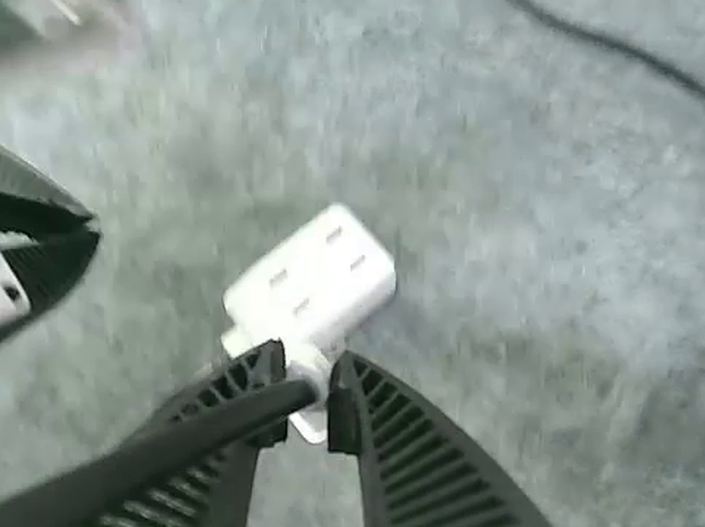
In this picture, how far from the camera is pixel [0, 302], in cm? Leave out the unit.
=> 13.5
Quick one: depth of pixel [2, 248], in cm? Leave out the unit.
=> 15.0
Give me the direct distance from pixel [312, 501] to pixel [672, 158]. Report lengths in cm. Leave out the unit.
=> 16.2
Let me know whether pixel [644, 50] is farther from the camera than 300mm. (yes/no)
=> No.
